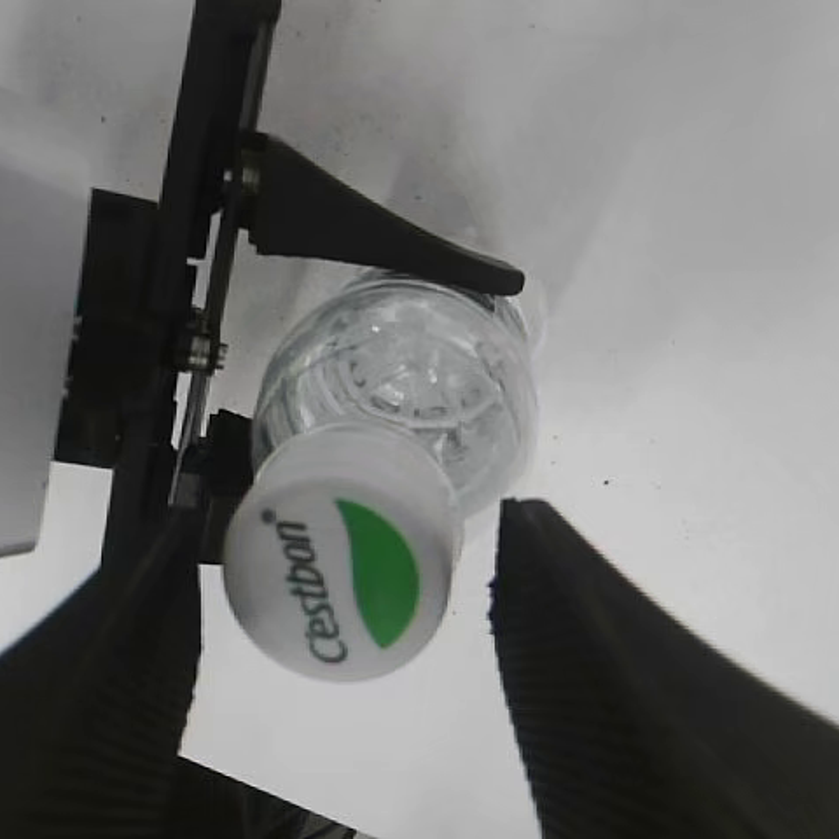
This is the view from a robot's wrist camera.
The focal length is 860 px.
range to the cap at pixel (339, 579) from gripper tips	16 mm.
